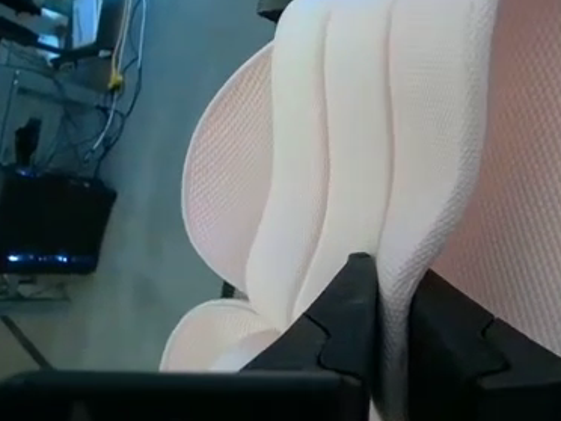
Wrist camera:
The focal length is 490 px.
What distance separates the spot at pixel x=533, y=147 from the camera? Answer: 0.4 feet.
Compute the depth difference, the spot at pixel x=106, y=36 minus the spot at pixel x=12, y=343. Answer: -2.1 feet.
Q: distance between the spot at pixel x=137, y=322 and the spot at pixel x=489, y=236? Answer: 7.5 feet.
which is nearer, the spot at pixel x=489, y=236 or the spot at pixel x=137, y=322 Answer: The spot at pixel x=489, y=236.
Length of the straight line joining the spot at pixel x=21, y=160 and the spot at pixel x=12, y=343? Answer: 4.6 feet.
